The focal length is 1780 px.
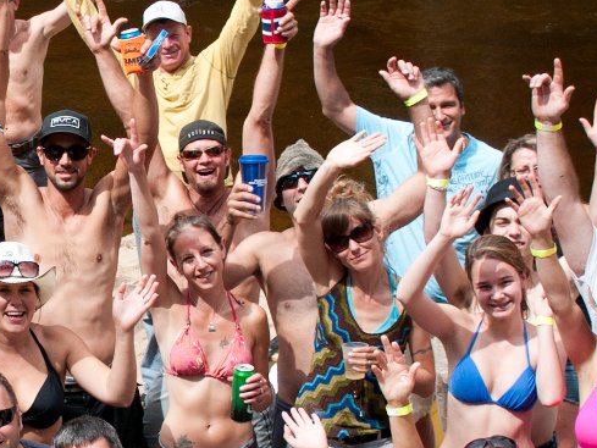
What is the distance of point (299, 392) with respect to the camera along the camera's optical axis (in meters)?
6.45

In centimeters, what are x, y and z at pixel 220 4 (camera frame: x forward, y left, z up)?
(1981, 87, 244)

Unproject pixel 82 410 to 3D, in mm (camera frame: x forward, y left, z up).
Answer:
(6579, 803, -696)

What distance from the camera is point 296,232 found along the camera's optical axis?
669 centimetres

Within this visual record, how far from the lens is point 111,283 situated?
23.1 ft

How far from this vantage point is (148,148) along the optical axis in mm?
7788

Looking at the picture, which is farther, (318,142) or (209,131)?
(318,142)

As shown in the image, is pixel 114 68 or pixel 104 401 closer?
pixel 104 401

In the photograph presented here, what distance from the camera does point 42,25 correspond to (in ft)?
31.8

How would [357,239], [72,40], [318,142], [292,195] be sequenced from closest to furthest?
[357,239] < [292,195] < [318,142] < [72,40]

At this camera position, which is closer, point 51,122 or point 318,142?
point 51,122

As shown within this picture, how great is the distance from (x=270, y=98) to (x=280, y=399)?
7.28ft

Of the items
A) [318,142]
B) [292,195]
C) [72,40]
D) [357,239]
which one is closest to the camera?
[357,239]

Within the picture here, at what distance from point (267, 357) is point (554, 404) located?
4.15ft

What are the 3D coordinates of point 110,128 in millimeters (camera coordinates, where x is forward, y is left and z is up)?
(15607, 1654, 840)

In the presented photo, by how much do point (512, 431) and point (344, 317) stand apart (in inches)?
27.3

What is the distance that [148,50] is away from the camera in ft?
28.2

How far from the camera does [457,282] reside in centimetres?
678

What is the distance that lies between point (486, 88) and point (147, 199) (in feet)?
33.1

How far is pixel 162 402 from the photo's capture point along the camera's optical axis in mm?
7281

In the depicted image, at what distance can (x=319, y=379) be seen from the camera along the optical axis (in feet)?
20.8

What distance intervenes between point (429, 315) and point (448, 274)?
0.53 meters

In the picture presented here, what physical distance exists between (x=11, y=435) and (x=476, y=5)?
14.6m
